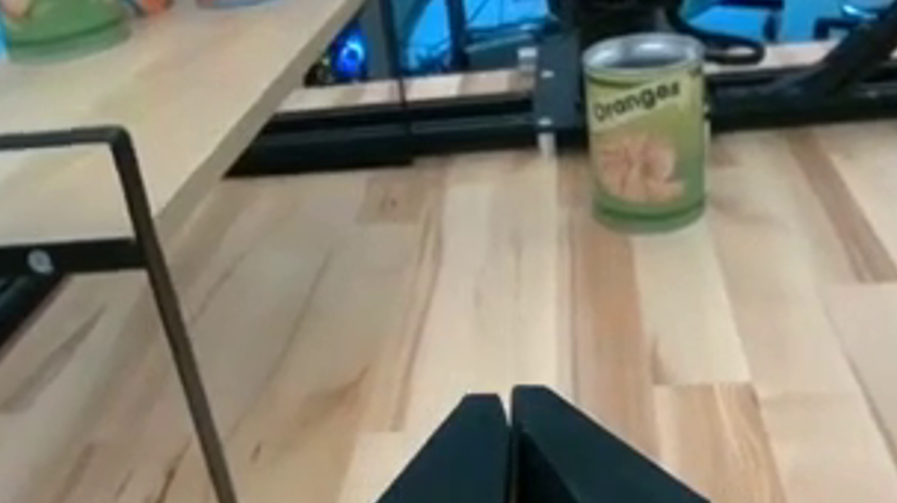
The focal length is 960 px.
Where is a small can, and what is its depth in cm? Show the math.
Location: (643, 66)
Opposite edges: (642, 33), (650, 229)
Apparent span = √((650 - 642)² + (229 - 33)²) = 196 px
Actual span ≈ 11.1 cm
Distance = focal length · actual span / apparent span = 960 · 11.1 / 196 = 54.4 cm
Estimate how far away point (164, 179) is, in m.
0.328
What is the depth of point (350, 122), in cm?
73.6
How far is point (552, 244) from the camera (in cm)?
56.3
